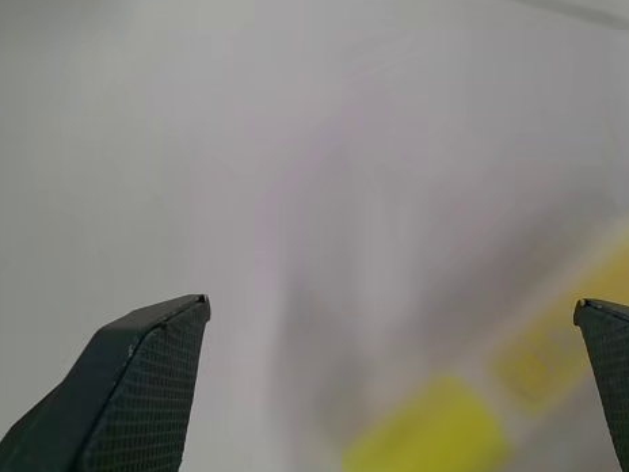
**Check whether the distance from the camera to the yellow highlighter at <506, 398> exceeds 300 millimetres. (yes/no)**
no

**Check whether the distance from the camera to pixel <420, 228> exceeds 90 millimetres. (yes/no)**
yes

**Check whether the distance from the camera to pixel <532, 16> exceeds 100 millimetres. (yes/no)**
yes

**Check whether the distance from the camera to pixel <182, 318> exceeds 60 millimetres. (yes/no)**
yes

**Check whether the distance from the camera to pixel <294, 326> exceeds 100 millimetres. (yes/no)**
yes

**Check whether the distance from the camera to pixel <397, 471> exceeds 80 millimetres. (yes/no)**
yes

